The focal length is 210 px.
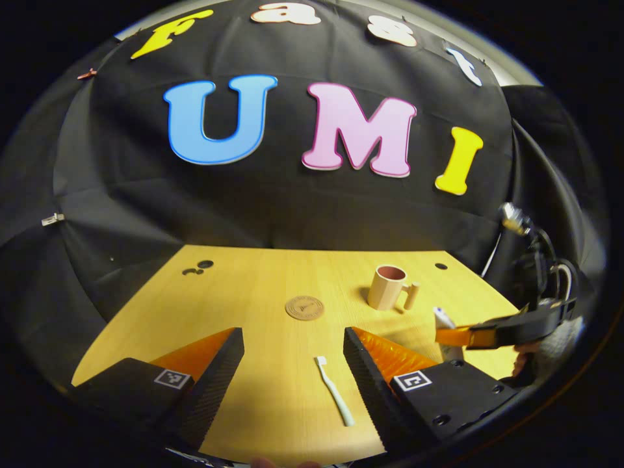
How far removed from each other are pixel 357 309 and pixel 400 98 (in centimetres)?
70.8

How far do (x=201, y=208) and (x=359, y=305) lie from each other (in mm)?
579

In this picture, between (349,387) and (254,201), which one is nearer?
(349,387)

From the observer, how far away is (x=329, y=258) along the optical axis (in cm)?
72.3

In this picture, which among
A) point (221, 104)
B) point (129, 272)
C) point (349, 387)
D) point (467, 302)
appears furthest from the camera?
point (129, 272)

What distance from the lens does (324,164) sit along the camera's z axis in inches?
22.27

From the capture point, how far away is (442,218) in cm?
74.2

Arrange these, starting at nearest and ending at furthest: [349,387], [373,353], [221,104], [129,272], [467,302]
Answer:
[373,353] → [349,387] → [221,104] → [467,302] → [129,272]

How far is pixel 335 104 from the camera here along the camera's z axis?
0.474 metres

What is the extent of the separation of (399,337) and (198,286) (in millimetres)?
513

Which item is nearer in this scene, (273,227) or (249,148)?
(249,148)

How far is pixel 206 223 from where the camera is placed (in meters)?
0.652

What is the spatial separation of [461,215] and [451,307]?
505 mm

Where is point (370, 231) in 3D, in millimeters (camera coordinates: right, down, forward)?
(210, -12, 727)

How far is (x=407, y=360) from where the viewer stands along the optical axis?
0.086m

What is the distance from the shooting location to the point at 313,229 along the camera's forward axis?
0.707 metres

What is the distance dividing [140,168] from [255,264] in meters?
0.527

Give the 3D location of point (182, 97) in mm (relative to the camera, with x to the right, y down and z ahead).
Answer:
(-351, -442, 374)

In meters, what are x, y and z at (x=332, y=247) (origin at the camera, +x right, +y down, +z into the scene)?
(0.076, 0.058, 0.761)

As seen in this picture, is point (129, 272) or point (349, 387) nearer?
point (349, 387)

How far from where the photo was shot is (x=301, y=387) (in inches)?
9.66

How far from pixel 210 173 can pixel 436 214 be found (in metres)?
0.823

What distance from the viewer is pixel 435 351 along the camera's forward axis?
32.3 cm
